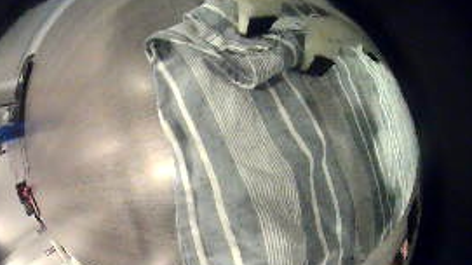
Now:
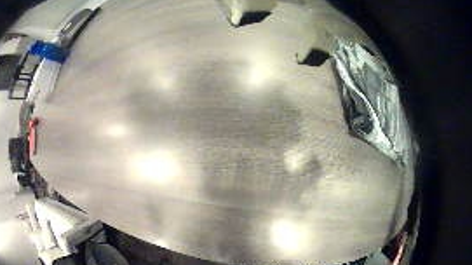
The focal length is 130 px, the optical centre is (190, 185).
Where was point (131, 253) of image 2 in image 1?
hidden
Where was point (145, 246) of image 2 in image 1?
hidden
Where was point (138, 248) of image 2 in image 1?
hidden
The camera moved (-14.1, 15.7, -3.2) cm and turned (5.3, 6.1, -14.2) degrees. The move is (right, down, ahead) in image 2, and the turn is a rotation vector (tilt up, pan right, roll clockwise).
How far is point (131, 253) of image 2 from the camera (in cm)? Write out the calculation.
Match in image 1: hidden, so can't triangulate
Estimated depth ≈ 136.9 cm
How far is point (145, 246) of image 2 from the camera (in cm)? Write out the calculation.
Match in image 1: hidden, so can't triangulate
Estimated depth ≈ 128.2 cm
